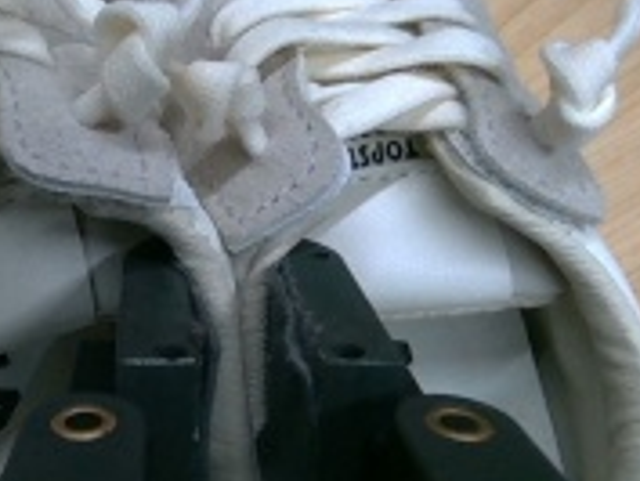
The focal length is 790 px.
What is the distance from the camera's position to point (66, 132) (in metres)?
0.087

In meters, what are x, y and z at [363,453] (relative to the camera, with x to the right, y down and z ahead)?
(0.004, 0.021, 0.078)

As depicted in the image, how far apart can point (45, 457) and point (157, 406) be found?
13 millimetres

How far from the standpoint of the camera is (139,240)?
0.309 feet

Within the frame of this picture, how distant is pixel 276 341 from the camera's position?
0.088 m

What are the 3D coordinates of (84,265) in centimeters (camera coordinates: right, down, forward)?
(-2.8, 0.3, 9.1)

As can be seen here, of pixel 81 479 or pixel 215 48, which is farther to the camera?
pixel 215 48

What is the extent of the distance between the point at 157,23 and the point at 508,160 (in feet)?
0.154

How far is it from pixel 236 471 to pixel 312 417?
0.61 inches

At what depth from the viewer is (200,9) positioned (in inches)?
4.60

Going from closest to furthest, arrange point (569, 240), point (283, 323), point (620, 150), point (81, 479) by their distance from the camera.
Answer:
point (81, 479), point (283, 323), point (569, 240), point (620, 150)

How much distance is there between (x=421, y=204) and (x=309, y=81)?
0.022 metres

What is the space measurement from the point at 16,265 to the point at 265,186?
31mm

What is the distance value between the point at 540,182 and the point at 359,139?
0.075ft

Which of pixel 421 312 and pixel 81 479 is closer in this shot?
pixel 81 479

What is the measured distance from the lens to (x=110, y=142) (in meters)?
0.088

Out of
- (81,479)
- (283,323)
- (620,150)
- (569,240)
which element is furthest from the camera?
(620,150)

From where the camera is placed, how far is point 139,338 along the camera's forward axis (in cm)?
7.6

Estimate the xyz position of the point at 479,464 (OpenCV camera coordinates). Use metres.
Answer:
(0.013, 0.019, 0.070)

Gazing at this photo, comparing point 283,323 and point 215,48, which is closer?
point 283,323

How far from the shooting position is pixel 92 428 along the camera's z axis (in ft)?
0.224

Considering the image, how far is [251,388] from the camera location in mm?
92

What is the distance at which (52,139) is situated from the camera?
8.5 centimetres
